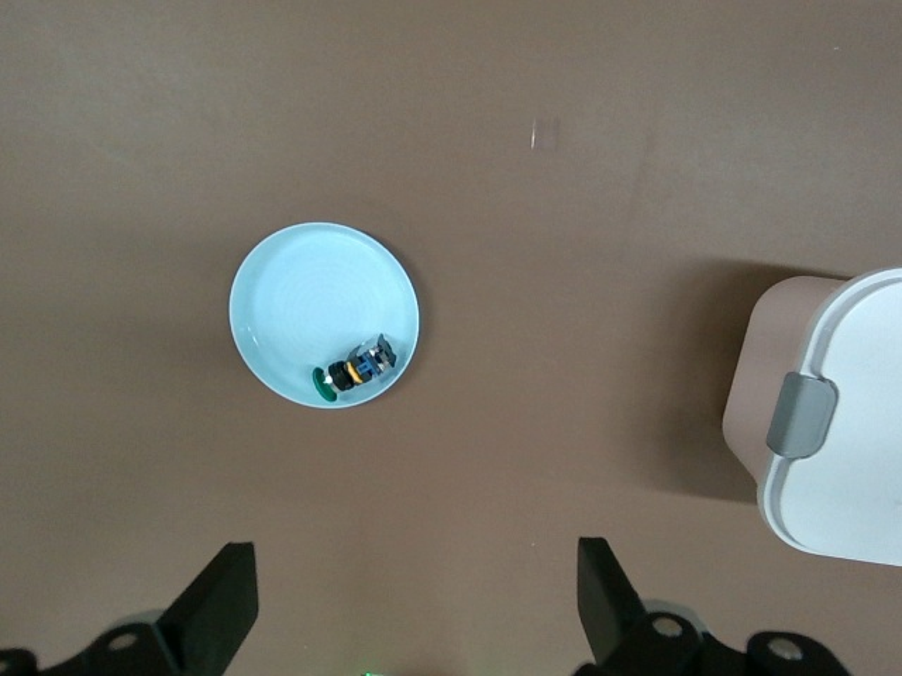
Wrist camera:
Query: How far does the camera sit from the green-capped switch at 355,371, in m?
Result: Its depth is about 0.524 metres.
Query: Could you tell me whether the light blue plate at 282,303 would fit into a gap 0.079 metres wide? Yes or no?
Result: no
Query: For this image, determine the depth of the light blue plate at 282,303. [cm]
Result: That's 54.3 centimetres.
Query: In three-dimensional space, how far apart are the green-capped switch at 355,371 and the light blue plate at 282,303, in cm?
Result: About 10.3 centimetres, straight-line.
